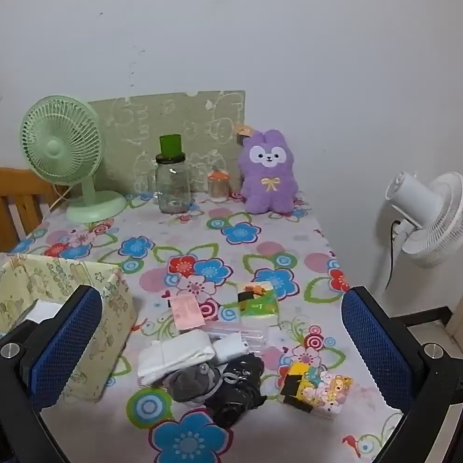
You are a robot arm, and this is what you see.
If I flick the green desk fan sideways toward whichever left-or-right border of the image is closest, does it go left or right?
left
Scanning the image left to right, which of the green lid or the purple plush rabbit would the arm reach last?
the purple plush rabbit
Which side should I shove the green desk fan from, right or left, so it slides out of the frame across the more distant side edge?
left
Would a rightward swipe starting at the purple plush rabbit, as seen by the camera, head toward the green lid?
no
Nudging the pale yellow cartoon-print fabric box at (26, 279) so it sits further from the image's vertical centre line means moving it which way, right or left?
left
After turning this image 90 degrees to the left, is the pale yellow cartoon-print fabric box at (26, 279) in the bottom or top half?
bottom
